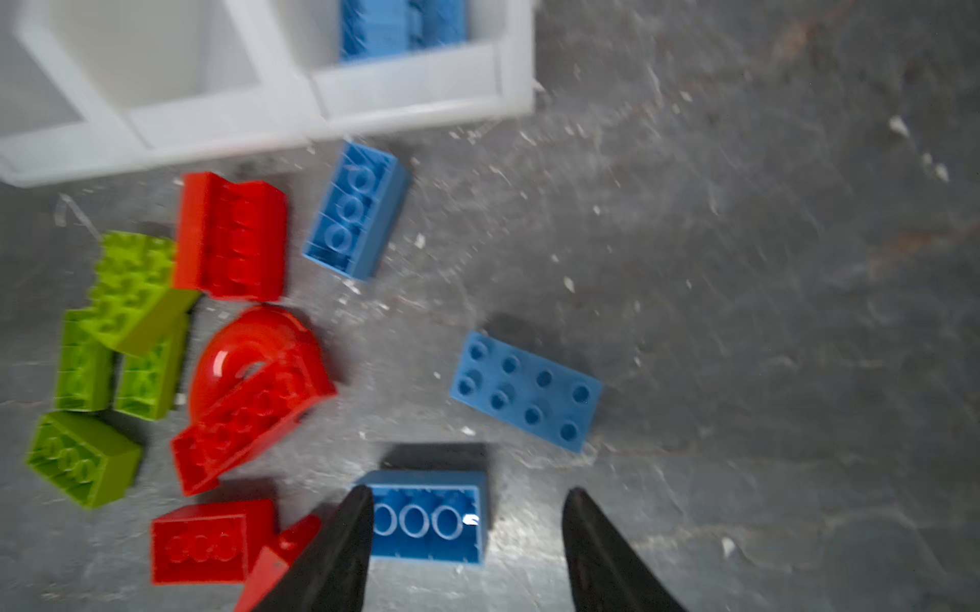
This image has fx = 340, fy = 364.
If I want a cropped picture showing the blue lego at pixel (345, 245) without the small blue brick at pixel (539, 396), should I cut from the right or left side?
Right.
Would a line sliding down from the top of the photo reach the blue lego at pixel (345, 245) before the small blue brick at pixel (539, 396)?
Yes.
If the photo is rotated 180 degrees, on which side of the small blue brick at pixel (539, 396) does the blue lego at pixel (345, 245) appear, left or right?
Right.
